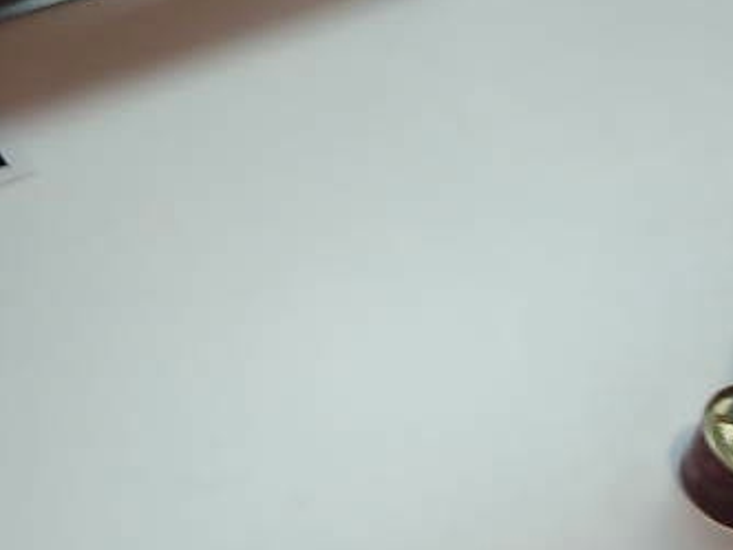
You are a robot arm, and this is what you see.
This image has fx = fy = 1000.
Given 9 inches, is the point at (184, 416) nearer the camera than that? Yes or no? No
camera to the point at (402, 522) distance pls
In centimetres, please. 43.2
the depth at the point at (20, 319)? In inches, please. 19.8
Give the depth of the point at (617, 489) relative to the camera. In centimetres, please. 45.0
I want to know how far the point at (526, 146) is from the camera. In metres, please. 0.617
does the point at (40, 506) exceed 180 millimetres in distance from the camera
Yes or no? Yes
